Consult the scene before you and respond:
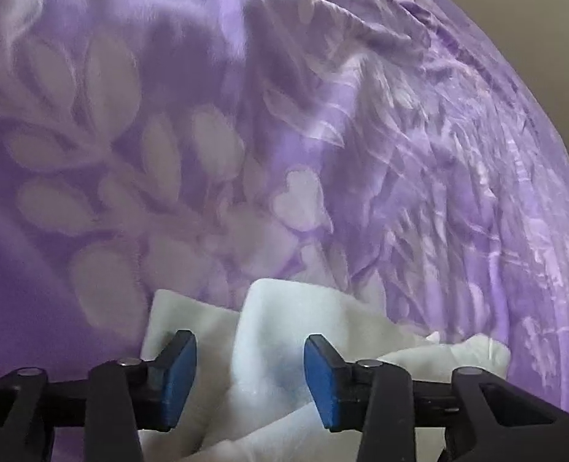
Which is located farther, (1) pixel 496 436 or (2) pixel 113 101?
(2) pixel 113 101

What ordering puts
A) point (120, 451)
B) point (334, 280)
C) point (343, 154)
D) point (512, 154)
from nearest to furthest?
point (120, 451)
point (334, 280)
point (343, 154)
point (512, 154)

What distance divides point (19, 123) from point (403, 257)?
222mm

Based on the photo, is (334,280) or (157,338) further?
(334,280)

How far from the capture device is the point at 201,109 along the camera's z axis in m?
0.193

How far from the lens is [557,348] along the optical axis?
43.9 cm

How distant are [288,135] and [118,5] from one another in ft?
0.361

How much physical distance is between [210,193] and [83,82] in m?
0.070

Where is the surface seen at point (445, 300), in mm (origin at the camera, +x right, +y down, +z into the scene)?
(110, 46, 295)

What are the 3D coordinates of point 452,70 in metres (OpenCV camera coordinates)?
(0.262, -0.248, 0.648)

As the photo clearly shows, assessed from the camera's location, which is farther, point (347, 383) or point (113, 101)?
point (113, 101)

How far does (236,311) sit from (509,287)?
327mm

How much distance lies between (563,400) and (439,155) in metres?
0.304

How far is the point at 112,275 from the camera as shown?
14.6 cm

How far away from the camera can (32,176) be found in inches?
5.03

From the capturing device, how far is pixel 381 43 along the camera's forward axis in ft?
1.416

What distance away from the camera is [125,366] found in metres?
0.096

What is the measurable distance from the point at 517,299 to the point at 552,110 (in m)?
2.057

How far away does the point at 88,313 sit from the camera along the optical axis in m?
0.134

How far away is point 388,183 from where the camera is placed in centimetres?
29.6

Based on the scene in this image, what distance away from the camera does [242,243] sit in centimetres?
19.2

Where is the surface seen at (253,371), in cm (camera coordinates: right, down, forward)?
(-1.0, 4.8, 15.0)

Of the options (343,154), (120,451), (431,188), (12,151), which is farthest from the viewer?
(431,188)
